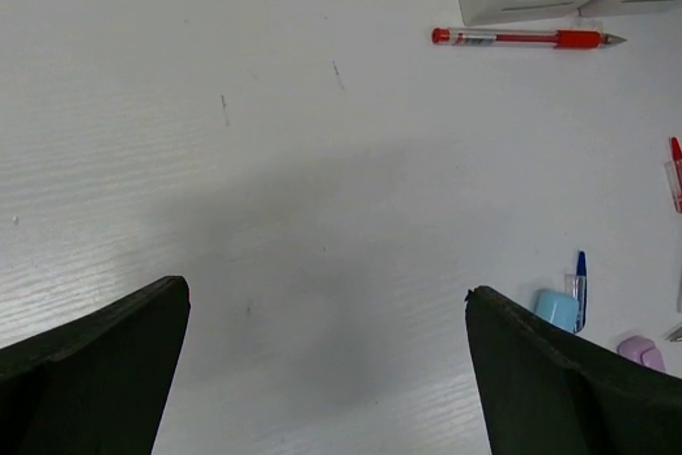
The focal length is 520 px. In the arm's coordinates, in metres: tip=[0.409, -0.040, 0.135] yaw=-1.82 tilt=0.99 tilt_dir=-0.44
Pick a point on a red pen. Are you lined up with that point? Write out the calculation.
Red pen: pixel (521, 38)
Where the gripper would land if it went straight down: (267, 286)
Gap right in the image: about 0.148 m
Gap up in the image: about 0.150 m
Image right, in the arm's axes = (cos(yaw), sin(yaw)) = (cos(-1.82), sin(-1.82)) = (-0.247, -0.969)
Image up, in the arm's axes = (-sin(yaw), cos(yaw)) = (0.969, -0.247)
Move = gap right * image right + gap up * image up = 0.148 * (-0.247, -0.969) + 0.150 * (0.969, -0.247) = (0.109, -0.180) m
Goal = tip + move = (0.409, -0.040) + (0.109, -0.180) = (0.518, -0.220) m
Length of the move = sqrt(0.109^2 + (-0.180)^2) = 0.210 m
Lined up (within 0.02 m)? 0.210 >= 0.02, so no
